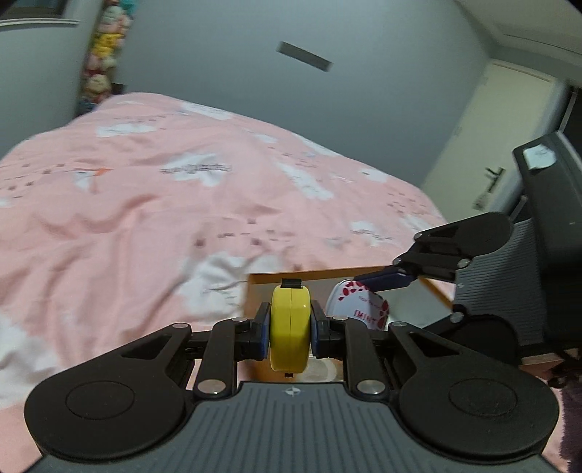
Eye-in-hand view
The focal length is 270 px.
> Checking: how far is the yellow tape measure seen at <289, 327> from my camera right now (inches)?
That's 5 inches.
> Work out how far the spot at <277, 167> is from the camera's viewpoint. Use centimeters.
About 73 centimeters.
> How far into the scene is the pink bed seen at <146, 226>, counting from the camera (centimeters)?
Close to 39 centimeters.
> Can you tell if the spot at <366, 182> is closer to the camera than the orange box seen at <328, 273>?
no
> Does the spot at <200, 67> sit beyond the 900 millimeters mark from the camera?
yes
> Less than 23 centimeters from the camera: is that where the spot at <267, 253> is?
no
